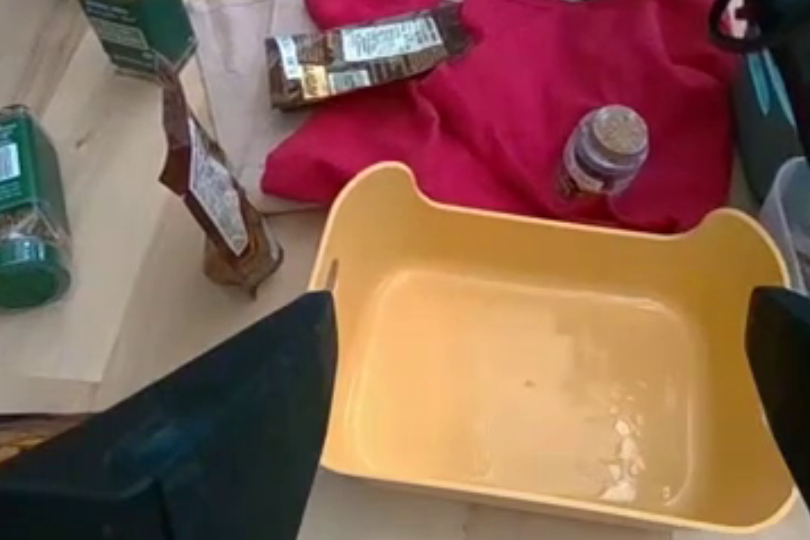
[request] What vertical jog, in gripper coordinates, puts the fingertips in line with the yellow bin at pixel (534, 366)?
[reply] The gripper should go 6 in down.
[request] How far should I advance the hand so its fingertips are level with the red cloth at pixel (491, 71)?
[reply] 14 in in the pointing direction.
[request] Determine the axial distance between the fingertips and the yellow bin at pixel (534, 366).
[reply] That'd be 9 in.
